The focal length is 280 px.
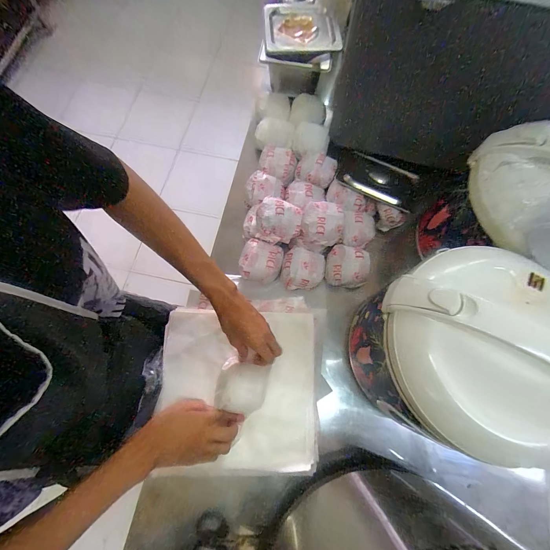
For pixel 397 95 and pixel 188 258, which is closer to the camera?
pixel 188 258

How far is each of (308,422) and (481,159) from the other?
496 mm

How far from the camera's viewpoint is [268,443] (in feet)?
1.538

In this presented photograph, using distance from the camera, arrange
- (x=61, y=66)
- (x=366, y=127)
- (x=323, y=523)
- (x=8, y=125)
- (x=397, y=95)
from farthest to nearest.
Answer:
(x=61, y=66) > (x=366, y=127) > (x=397, y=95) > (x=323, y=523) > (x=8, y=125)

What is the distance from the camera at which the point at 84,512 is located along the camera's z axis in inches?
13.42

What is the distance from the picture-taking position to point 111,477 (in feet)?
1.209

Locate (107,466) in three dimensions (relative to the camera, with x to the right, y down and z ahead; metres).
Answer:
(-0.225, 0.258, 0.373)

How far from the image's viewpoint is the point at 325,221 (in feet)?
1.646

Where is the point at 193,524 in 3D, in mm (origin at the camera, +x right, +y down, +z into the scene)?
(-130, 399, 443)

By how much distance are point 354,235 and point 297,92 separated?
0.394 metres

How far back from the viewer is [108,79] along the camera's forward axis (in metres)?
1.194

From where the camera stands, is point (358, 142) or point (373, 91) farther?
point (358, 142)

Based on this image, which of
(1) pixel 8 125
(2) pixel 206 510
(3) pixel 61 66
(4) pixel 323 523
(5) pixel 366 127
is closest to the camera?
(1) pixel 8 125

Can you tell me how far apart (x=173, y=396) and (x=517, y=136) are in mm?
655

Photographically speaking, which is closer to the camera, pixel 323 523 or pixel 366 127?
pixel 323 523

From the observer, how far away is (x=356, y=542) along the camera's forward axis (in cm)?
35.4

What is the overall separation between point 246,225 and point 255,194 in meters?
0.071

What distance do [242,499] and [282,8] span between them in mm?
1021

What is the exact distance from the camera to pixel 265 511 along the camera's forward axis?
449 millimetres

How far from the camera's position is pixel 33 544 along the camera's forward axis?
1.012ft

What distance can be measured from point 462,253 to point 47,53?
5.970ft

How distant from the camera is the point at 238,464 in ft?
1.513

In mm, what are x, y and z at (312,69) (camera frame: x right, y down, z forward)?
(82, -447, 602)
